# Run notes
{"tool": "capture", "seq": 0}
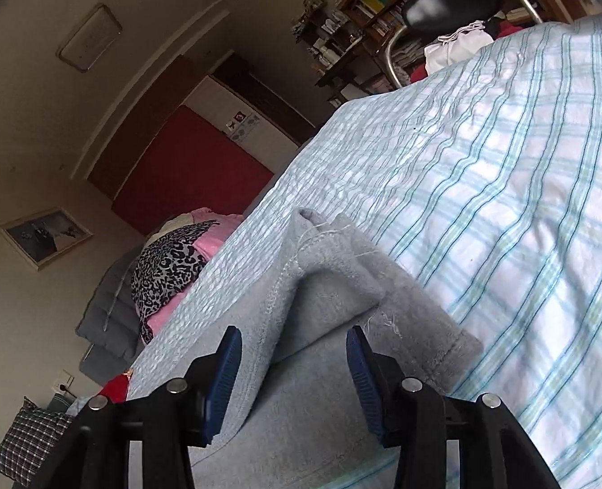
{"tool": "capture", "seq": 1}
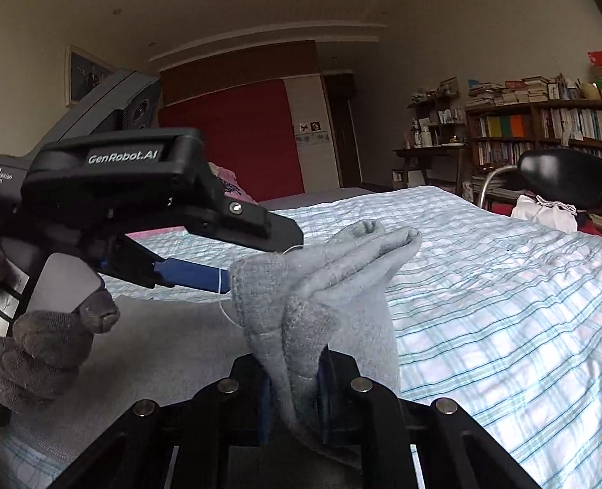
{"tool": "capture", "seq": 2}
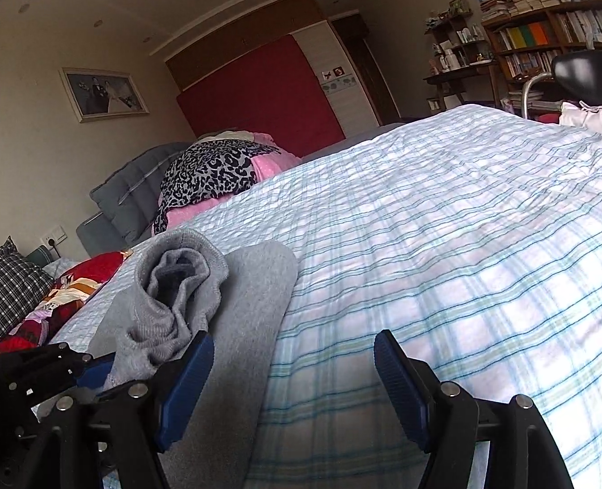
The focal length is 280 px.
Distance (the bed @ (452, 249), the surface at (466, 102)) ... 139.3 inches
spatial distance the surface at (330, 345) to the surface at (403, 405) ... 3.3 inches
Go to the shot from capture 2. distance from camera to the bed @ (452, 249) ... 7.8 inches
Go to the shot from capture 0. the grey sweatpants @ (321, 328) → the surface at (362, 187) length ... 8.8 inches
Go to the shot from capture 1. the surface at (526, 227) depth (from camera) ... 15.8 inches
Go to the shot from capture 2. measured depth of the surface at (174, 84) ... 128.2 inches
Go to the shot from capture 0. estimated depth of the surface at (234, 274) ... 25.3 inches
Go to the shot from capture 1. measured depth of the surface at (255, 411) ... 2.7 inches
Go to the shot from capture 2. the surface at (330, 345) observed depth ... 6.1 inches
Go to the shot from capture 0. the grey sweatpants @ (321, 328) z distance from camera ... 7.2 inches
